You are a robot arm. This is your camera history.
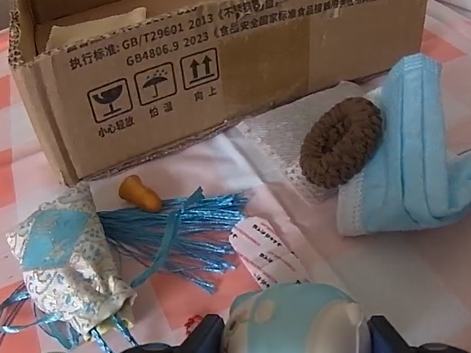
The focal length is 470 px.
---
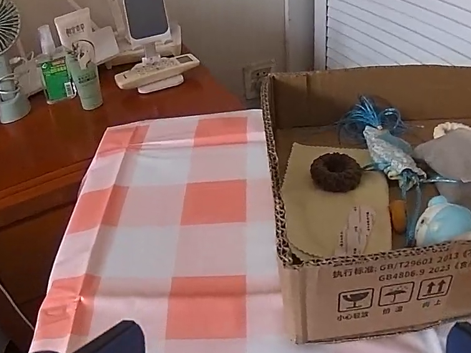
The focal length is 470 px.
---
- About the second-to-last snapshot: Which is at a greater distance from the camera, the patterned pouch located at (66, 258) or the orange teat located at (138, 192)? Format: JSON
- {"answer": "orange teat"}
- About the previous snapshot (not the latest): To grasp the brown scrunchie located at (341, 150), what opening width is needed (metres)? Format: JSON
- {"answer_m": 0.048}
